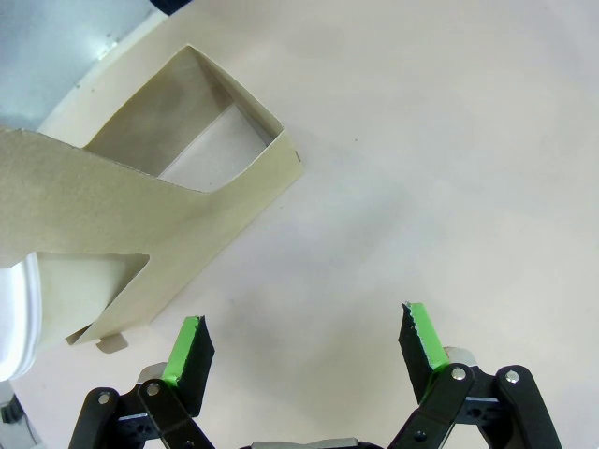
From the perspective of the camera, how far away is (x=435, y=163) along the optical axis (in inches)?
9.21

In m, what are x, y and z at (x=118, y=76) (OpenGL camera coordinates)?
(-0.180, 0.152, -0.280)

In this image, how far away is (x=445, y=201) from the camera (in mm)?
231

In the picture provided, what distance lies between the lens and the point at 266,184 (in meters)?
0.21

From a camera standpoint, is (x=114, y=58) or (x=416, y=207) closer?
(x=416, y=207)

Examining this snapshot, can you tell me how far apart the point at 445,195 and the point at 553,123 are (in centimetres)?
12.9

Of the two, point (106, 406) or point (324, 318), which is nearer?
point (106, 406)

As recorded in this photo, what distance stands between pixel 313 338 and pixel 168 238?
0.13 meters

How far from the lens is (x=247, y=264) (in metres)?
0.25

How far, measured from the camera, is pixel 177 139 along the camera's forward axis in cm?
24.2

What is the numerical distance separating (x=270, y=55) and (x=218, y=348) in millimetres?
241

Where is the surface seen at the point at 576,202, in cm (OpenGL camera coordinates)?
(22.9, 2.2, -21.3)

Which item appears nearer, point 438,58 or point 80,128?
point 438,58

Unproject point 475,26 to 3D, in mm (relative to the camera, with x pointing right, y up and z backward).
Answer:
(158, 181, -235)

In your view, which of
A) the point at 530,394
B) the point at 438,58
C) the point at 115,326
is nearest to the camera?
the point at 530,394

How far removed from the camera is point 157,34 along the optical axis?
27.8 cm

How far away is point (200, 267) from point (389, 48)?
23.0 centimetres

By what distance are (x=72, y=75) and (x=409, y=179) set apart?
14.11 inches

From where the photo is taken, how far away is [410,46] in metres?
0.24

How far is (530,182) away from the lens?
0.727ft

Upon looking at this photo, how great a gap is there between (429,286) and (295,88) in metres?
0.18

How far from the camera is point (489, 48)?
0.763 feet

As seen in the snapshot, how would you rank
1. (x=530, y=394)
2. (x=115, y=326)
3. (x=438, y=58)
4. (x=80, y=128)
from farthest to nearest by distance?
(x=80, y=128) → (x=438, y=58) → (x=115, y=326) → (x=530, y=394)
